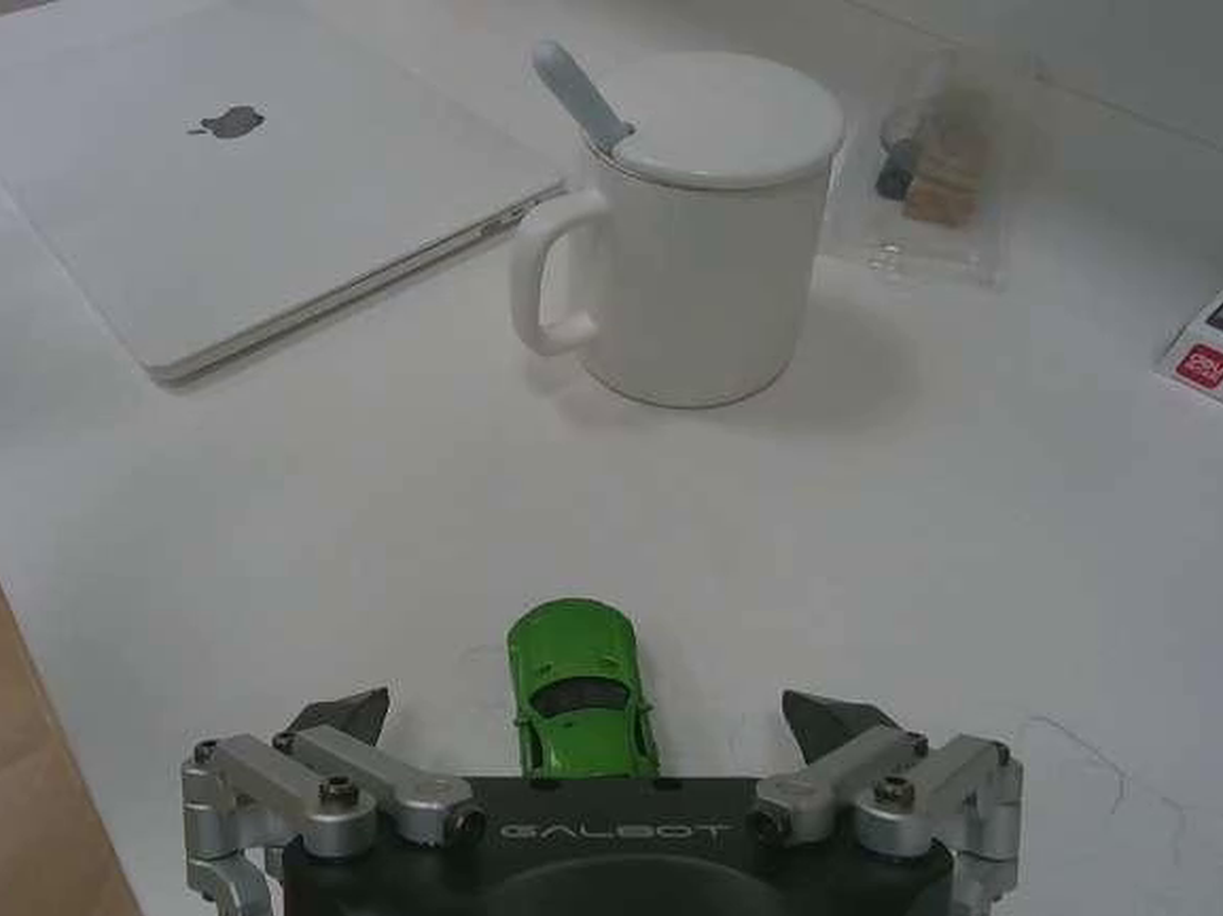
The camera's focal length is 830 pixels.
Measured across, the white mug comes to 9.9 centimeters.
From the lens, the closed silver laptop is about 40.6 centimeters away.
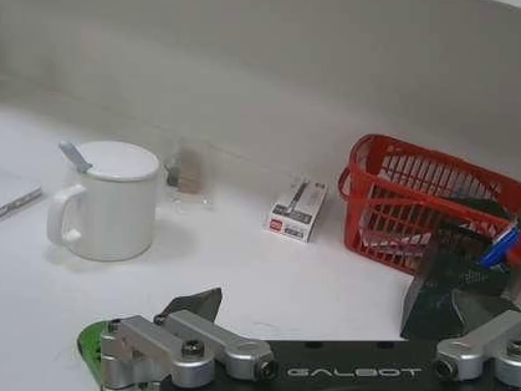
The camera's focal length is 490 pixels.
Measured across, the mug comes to 9.7 centimeters.
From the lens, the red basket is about 55.1 centimeters away.
